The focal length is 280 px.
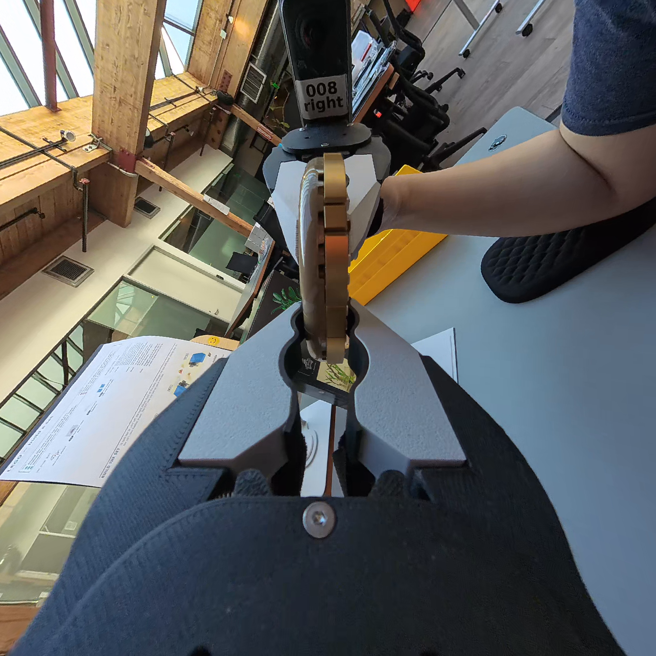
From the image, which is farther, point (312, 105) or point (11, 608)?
point (11, 608)

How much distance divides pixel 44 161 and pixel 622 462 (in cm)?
514.9

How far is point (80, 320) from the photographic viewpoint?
3780 mm

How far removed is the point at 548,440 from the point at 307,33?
0.400m

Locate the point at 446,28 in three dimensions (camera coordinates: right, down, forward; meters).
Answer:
(1.488, -3.760, 3.459)

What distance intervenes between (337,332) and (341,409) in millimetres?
527

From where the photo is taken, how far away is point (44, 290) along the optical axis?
12.143ft

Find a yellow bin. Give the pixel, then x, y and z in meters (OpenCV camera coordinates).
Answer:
(386, 255), at (0.128, -0.157, 0.597)

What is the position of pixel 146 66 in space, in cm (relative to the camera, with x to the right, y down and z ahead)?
(-222.5, -320.1, 337.3)

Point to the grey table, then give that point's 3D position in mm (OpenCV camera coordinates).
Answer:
(532, 390), at (230, 71, 310)

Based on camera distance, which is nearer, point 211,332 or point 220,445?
point 220,445

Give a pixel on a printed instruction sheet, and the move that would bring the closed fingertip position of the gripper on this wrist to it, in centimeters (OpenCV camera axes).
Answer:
(106, 408), offset (-39.2, 15.7, 33.5)

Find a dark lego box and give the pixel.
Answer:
(280, 301)

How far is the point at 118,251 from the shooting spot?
15.187 ft

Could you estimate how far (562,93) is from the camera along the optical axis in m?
1.428

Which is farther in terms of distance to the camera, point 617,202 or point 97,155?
point 97,155

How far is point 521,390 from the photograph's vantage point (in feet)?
1.046

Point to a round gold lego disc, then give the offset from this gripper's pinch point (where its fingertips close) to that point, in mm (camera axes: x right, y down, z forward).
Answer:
[325, 255], offset (0, -11, -57)

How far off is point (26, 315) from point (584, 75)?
514.3 centimetres

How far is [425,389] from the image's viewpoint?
0.082 m

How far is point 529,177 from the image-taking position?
281 millimetres

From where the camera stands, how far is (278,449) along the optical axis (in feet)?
0.231
